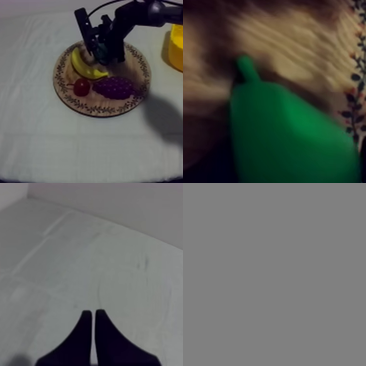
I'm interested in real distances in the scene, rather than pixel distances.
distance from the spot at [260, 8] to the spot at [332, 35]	4.4 centimetres.
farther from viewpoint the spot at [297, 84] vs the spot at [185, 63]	The spot at [297, 84].
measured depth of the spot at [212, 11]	11.4 centimetres.
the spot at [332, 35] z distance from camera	13.4 centimetres.
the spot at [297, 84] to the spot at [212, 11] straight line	6.1 centimetres.
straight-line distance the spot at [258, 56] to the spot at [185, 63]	3.8 centimetres.
